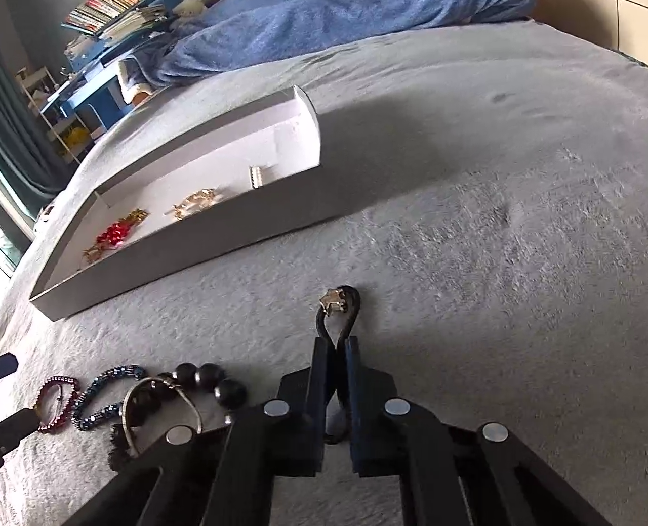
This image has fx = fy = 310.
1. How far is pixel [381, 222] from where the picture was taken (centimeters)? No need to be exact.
17 centimeters.
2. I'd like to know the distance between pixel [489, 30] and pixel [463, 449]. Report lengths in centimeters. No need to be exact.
84 centimeters.
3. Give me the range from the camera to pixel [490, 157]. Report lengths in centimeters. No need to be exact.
18 centimeters.
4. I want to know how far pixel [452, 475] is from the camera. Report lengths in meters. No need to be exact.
0.05 meters.
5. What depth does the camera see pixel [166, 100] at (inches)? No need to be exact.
30 inches.
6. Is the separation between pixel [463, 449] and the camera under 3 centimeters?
No.
